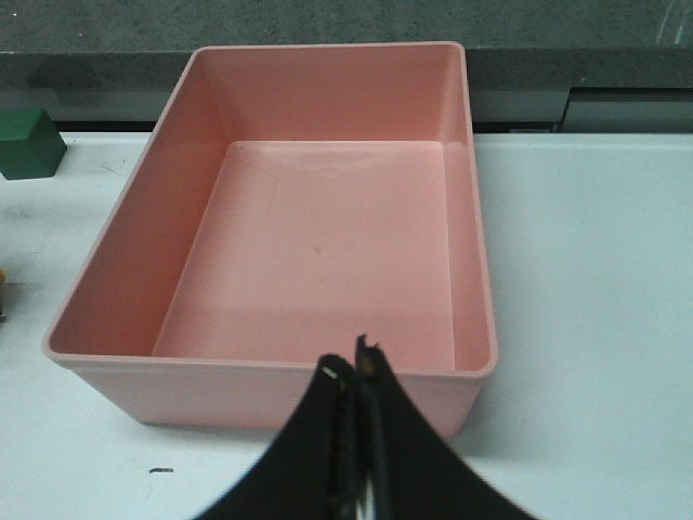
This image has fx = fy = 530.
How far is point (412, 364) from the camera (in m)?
0.370
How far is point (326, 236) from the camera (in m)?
0.454
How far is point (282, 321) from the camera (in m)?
0.400
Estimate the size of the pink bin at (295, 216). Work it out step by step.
Actual span: about 23.4 cm
Opposite edges: (106, 224), (483, 240)
Span in pixels = sqrt((483 - 106)^2 + (240 - 224)^2) = 377 px
